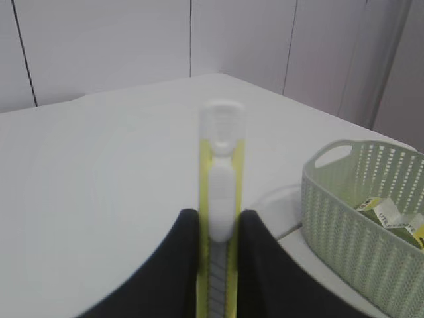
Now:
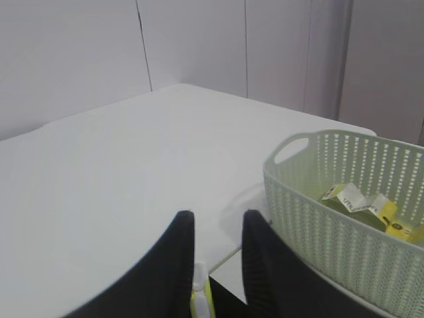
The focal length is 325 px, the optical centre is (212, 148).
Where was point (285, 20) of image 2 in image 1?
[334, 21]
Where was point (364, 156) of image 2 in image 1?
[408, 172]
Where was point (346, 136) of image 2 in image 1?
[392, 150]
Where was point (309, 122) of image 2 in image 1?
[348, 130]
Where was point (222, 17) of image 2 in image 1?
[270, 11]
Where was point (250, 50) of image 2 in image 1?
[294, 47]
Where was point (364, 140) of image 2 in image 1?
[410, 156]
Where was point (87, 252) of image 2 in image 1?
[118, 224]
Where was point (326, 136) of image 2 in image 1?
[371, 146]
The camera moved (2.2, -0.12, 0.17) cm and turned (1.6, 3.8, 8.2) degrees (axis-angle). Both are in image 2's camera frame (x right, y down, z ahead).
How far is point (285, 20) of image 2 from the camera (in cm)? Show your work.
Same point in image 1: (334, 21)
Lens distortion: small
With the camera's turn undone = (334, 21) rotated by (-1.6, -3.8, -8.2) degrees = (291, 20)
Shift in x = 291 - 285 = 6 px, too small to triangulate
Estimated depth ≈ 124.7 cm
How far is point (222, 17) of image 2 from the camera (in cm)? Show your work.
Same point in image 1: (270, 11)
Lens distortion: small
With the camera's turn undone = (270, 11) rotated by (-1.6, -3.8, -8.2) degrees = (228, 17)
Shift in x = 228 - 222 = 6 px, too small to triangulate
Estimated depth ≈ 103.6 cm
